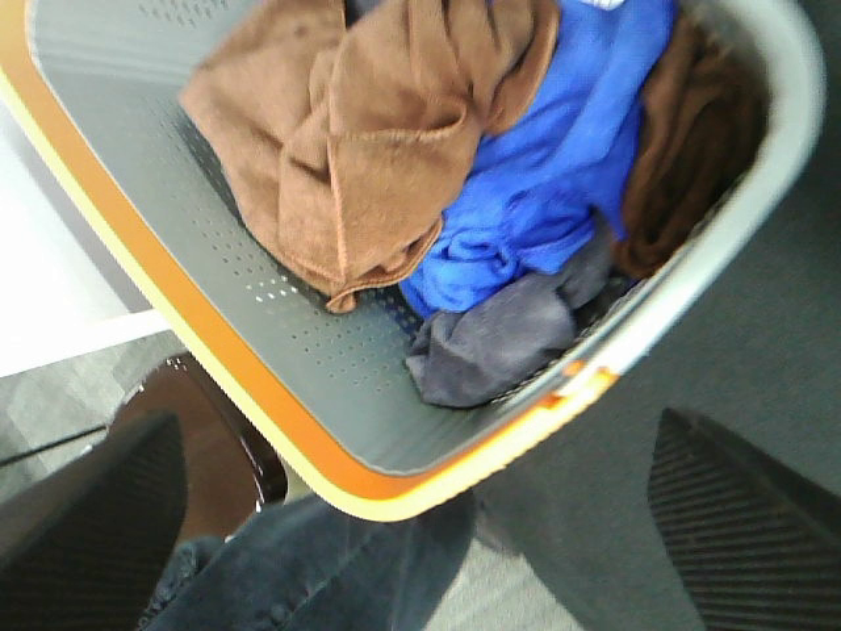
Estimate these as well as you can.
| forward distance from fingertips along the gripper's axis to the brown plush towel located at (356, 146) | 21.3 centimeters. |
| the grey perforated basket located at (264, 381) axial distance ahead of gripper | 16.3 centimeters. |
| fingertip plane to the dark grey cloth located at (500, 342) | 19.4 centimeters. |
| the blue cloth located at (552, 172) distance (gripper tips) | 21.4 centimeters. |
| gripper-frame in-plane gripper move to the brown plush towel located at (356, 146) | Left 2.6 centimeters / up 2.5 centimeters. |
